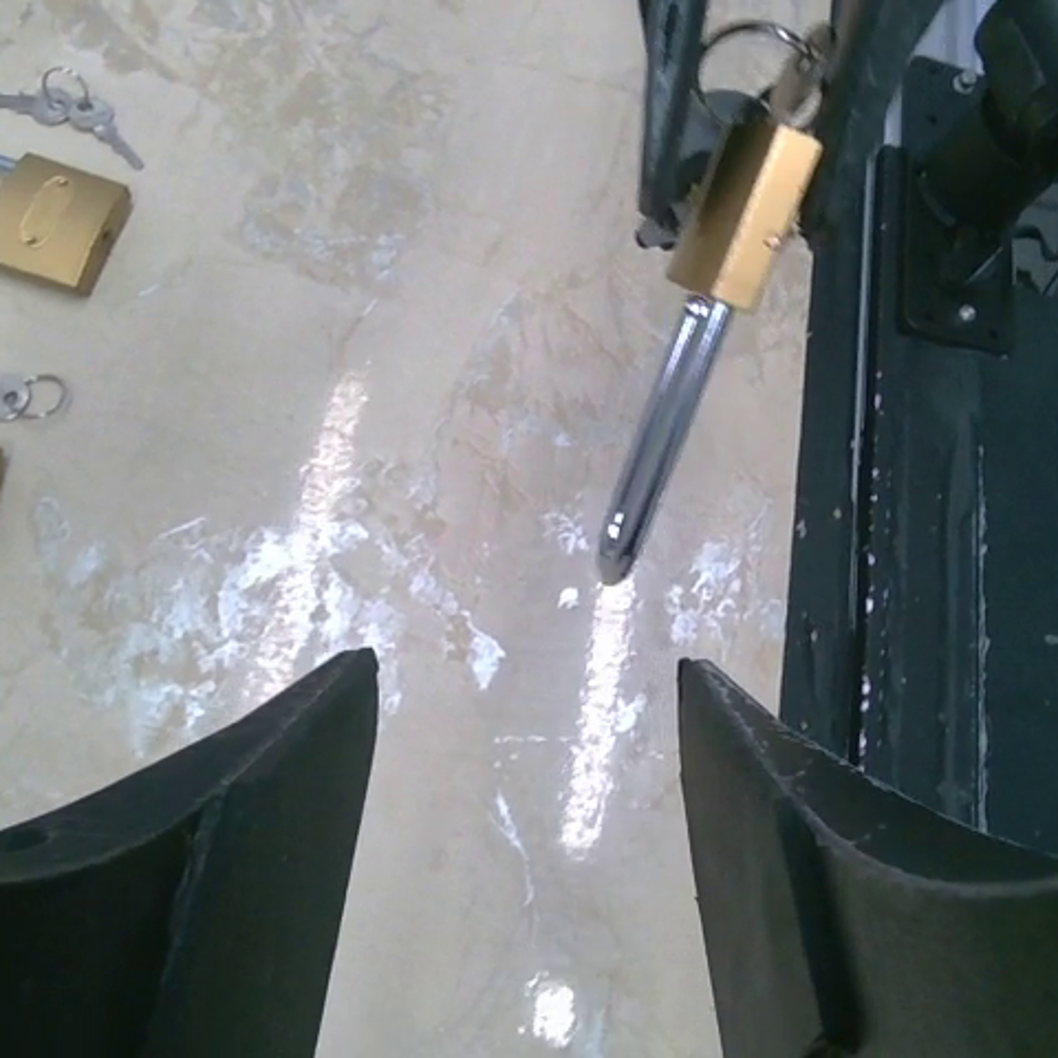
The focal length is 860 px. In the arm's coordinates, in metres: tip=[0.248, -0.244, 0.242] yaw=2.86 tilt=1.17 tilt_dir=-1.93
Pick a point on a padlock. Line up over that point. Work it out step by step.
Padlock: pixel (56, 219)
Going straight down, the gripper lands at: (449, 761)
Gap right in the image ≈ -0.184 m
Gap up in the image ≈ 0.226 m
Image right, in the arm's axes = (cos(yaw), sin(yaw)) = (cos(2.86), sin(2.86)) = (-0.961, 0.278)
Image up, in the arm's axes = (-sin(yaw), cos(yaw)) = (-0.278, -0.961)
Move = gap right × image right + gap up × image up = -0.184 × (-0.961, 0.278) + 0.226 × (-0.278, -0.961) = (0.114, -0.268) m
Target = tip + move = (0.248, -0.244) + (0.114, -0.268) = (0.362, -0.512) m
Length of the move = √(0.114² + (-0.268)²) = 0.291 m
Lined up to begin with (within 0.02 m)? 0.291 ≥ 0.02, so no
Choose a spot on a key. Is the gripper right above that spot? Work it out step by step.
Key: pixel (89, 115)
Going straight down, the gripper lands at: (449, 761)
Gap right in the image ≈ -0.186 m
Gap up in the image ≈ 0.294 m
Image right, in the arm's axes = (cos(yaw), sin(yaw)) = (cos(2.86), sin(2.86)) = (-0.961, 0.278)
Image up, in the arm's axes = (-sin(yaw), cos(yaw)) = (-0.278, -0.961)
Move = gap right × image right + gap up × image up = -0.186 × (-0.961, 0.278) + 0.294 × (-0.278, -0.961) = (0.097, -0.334) m
Target = tip + move = (0.248, -0.244) + (0.097, -0.334) = (0.345, -0.578) m
Length of the move = √(0.097² + (-0.334)²) = 0.348 m
Lined up (within 0.02 m)? 0.348 ≥ 0.02, so no
